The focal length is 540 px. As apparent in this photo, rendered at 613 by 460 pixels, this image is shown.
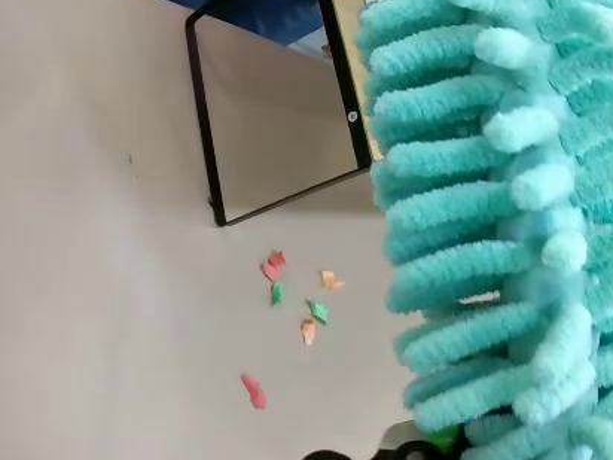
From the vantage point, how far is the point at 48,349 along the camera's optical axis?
0.314m

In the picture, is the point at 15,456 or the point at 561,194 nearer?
the point at 561,194

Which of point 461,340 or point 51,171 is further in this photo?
point 51,171

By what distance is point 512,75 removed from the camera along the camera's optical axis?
0.314ft

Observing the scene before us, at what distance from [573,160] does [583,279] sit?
0.075ft

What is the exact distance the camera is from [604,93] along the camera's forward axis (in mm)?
92

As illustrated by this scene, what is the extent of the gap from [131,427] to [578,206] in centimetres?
34.6

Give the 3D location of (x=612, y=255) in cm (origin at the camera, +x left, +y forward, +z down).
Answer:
(-5.7, 8.9, 0.4)

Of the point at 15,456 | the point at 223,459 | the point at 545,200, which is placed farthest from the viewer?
the point at 223,459

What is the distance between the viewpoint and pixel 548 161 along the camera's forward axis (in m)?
0.093

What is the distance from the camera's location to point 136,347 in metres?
0.383

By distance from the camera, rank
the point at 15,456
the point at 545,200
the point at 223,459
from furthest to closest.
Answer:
the point at 223,459 > the point at 15,456 > the point at 545,200

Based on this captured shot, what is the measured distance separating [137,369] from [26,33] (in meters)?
0.267

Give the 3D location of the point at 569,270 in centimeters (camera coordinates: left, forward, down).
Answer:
(-4.7, 8.8, 0.7)

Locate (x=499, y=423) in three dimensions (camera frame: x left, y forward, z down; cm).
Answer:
(-3.6, 9.2, 3.7)

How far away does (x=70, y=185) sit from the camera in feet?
1.187

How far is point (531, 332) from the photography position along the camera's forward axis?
9.3 cm

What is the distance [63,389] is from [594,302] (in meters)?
0.321

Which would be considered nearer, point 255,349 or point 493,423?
point 493,423

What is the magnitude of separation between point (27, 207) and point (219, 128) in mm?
240

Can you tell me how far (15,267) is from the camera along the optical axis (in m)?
0.308

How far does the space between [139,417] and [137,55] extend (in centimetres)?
31.6

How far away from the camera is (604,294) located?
0.089 metres
